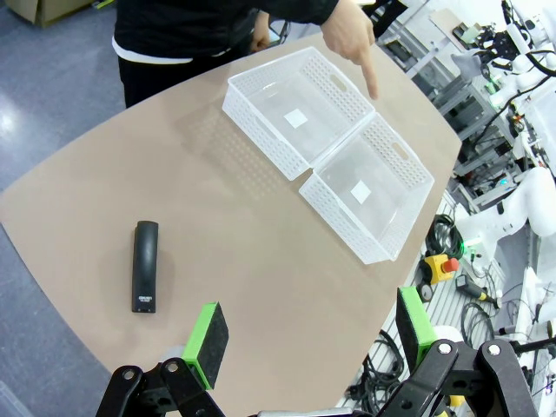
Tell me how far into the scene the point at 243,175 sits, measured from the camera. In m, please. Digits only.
0.536

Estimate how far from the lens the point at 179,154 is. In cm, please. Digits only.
49.5

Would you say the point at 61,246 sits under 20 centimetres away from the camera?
No

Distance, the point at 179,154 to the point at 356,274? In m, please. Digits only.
0.380

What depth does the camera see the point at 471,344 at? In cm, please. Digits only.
83.5

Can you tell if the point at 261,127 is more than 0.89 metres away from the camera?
No

